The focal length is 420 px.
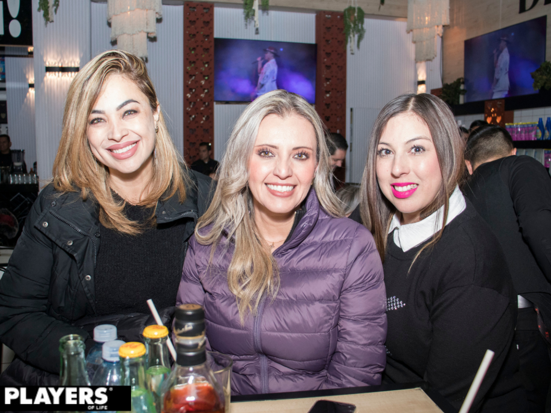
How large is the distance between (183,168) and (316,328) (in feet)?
3.14

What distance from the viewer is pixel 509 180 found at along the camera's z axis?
7.57ft

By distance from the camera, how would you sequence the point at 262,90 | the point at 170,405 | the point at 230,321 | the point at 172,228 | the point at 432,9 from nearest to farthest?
the point at 170,405 → the point at 230,321 → the point at 172,228 → the point at 432,9 → the point at 262,90

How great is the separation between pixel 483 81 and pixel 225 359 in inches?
322

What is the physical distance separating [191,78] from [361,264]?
273 inches

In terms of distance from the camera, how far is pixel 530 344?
2021mm

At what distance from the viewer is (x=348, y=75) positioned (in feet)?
27.9

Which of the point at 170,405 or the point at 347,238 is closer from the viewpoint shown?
the point at 170,405

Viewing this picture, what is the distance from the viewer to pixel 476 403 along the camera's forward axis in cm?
129

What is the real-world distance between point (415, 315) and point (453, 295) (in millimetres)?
160

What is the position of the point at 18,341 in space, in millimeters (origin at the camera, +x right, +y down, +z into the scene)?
(-864, 456, 1424)

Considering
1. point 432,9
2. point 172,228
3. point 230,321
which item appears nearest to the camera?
point 230,321

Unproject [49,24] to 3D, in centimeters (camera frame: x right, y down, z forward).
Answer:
(-360, -290, 678)

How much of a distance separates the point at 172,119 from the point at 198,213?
630 cm

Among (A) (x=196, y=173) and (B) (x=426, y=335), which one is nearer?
(B) (x=426, y=335)

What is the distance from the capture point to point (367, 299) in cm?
138

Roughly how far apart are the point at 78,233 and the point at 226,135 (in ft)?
21.4

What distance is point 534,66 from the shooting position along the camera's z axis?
6.62 m

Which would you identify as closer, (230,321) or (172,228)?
(230,321)

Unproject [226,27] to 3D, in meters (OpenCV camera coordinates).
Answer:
(-0.91, -3.29, 7.84)

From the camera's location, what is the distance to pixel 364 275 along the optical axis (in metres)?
1.39

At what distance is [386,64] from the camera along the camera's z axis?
8756mm

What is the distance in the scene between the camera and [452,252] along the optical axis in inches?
54.1
